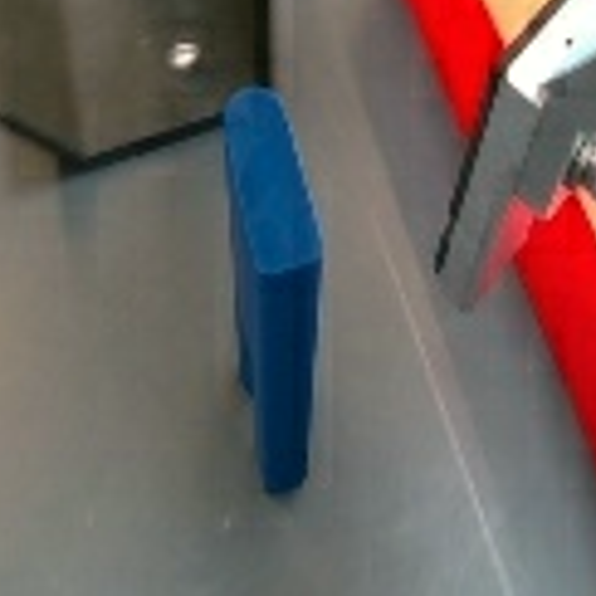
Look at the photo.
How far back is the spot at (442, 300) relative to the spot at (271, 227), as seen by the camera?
4.3 inches
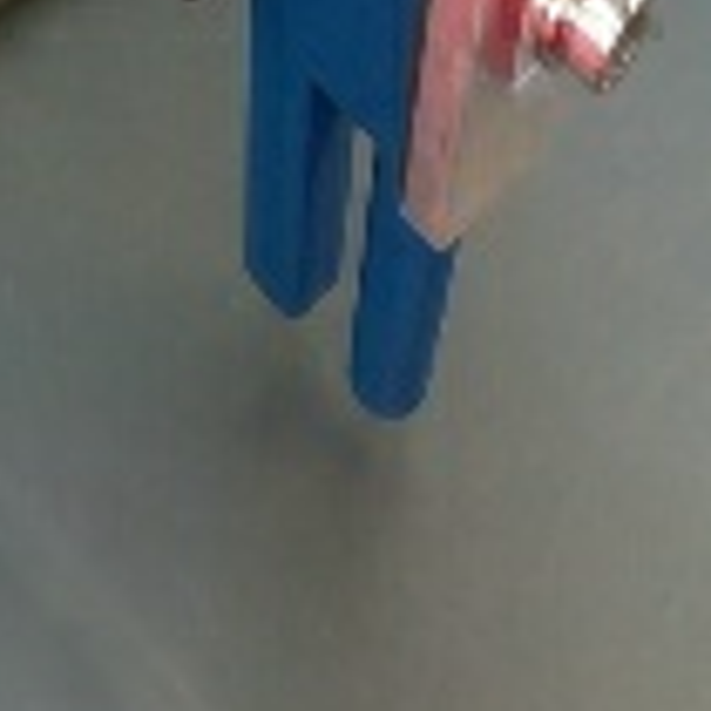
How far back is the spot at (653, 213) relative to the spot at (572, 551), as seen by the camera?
1.4 inches
